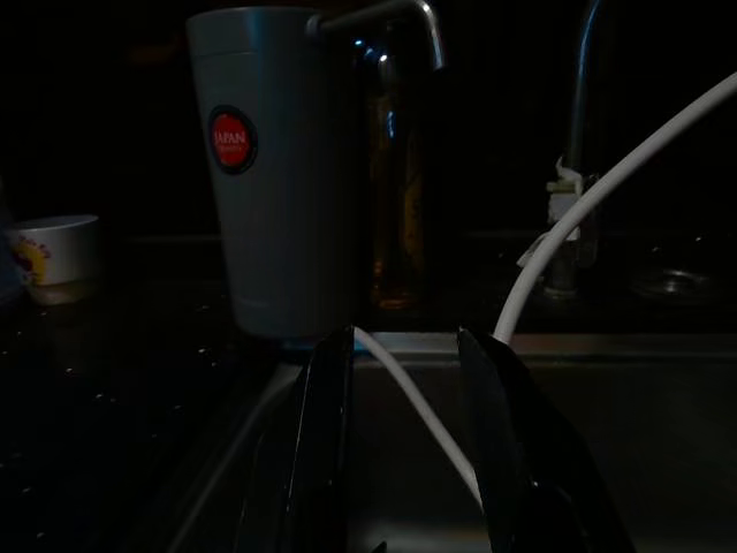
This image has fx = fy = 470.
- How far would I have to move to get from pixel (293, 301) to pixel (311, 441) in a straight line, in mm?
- 319 mm
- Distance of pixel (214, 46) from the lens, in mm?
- 318 mm
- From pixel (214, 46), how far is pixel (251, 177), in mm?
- 92 mm
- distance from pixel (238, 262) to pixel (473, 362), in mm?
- 318 mm
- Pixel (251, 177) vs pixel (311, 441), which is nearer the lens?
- pixel (311, 441)
